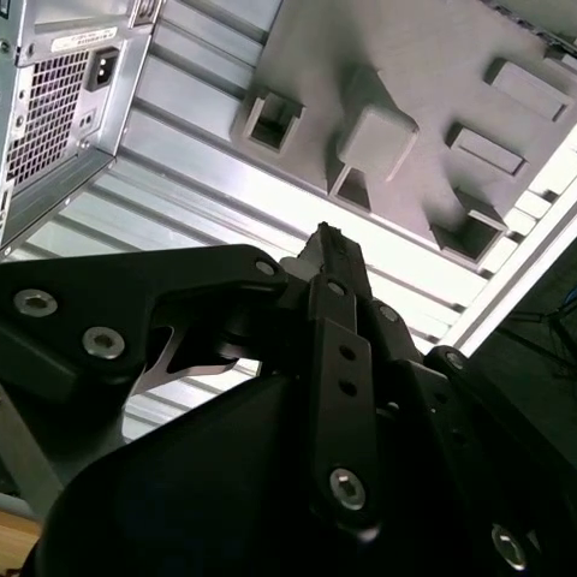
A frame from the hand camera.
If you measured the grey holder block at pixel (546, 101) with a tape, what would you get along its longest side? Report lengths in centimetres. 6.0 centimetres
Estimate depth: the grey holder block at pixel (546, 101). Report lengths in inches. 12.5 inches
